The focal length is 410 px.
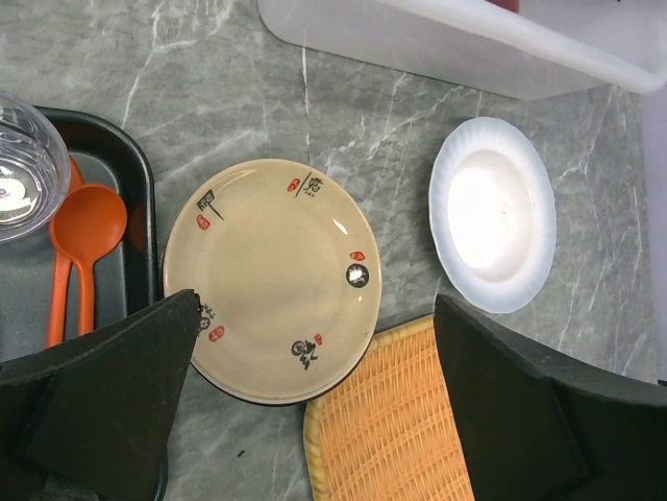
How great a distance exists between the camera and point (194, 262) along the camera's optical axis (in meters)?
0.241

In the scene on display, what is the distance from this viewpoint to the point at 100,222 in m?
0.230

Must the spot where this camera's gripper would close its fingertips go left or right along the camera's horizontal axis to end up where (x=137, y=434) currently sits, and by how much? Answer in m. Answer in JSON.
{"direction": "left", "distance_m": 0.044}

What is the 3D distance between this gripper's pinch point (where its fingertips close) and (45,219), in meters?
0.125

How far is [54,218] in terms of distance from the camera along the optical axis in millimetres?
209

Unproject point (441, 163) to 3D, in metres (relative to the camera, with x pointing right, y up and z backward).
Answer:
(0.092, 0.075, -0.343)

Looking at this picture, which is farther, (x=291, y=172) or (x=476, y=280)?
(x=476, y=280)

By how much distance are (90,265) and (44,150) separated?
6.9 cm

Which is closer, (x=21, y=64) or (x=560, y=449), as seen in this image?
(x=560, y=449)

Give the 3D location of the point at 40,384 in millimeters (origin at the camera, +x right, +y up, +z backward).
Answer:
(-50, -22, -68)

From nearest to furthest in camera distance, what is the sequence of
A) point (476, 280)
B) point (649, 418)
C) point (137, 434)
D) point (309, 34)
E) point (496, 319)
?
point (649, 418)
point (137, 434)
point (309, 34)
point (476, 280)
point (496, 319)

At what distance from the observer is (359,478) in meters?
0.313

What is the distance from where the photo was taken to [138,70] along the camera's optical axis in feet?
0.838

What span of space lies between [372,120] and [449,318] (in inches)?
10.24

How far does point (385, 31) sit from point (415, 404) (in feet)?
0.962

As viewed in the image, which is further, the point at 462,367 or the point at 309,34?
the point at 309,34

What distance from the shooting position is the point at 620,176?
0.587 meters

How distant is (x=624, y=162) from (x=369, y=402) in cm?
55.0

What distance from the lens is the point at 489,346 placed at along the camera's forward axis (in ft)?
0.316

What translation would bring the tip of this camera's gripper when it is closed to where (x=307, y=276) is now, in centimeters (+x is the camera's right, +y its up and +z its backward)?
(-1.1, 0.2, -13.8)

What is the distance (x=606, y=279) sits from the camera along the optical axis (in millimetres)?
553

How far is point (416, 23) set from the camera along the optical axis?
0.843 ft

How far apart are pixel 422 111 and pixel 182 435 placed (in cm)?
33.3

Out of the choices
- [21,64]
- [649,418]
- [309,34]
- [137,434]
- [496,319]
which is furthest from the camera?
[496,319]

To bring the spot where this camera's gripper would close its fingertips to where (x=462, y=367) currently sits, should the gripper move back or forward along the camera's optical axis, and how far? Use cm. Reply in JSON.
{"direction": "back", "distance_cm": 3.4}

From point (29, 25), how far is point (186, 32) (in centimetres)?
8.7

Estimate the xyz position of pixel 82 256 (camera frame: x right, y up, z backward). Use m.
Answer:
(-0.140, -0.002, -0.228)
